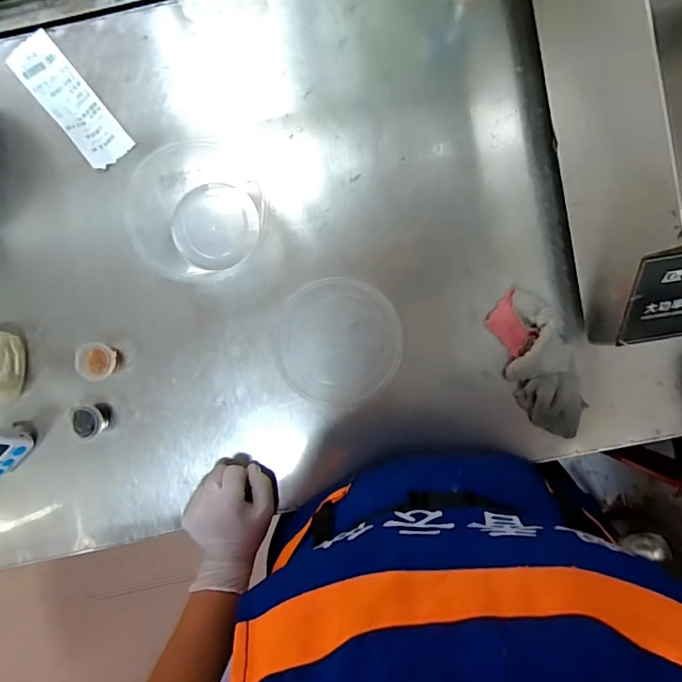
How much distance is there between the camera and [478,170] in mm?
548

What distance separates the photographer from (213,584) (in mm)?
490

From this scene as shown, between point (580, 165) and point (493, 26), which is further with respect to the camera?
point (493, 26)

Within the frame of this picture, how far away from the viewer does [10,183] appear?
0.603 metres

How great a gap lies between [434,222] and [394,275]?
0.253 ft

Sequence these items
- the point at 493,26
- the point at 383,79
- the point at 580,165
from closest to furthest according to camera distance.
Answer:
the point at 580,165
the point at 383,79
the point at 493,26

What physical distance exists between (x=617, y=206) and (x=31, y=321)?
2.189ft

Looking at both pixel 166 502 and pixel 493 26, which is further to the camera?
pixel 493 26

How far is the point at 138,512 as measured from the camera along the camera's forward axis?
55.7 cm

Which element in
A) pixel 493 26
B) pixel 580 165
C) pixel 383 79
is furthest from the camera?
pixel 493 26

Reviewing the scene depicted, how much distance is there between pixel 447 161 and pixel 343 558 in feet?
1.459

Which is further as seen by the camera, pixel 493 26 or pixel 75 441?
pixel 493 26

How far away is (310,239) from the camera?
0.540 m

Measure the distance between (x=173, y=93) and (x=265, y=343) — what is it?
0.318 m

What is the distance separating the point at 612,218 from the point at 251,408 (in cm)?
44.7

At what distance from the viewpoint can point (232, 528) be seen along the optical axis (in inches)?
19.61

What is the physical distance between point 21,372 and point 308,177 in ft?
1.335

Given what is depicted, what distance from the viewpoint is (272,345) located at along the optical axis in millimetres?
539

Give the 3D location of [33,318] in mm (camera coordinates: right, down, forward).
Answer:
(-362, -26, 554)

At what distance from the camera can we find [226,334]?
21.41 inches

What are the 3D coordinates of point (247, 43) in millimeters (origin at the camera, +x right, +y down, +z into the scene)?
(-111, -353, 558)

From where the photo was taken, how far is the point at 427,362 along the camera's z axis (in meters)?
0.542

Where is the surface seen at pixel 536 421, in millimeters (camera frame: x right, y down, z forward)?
(221, 91, 532)
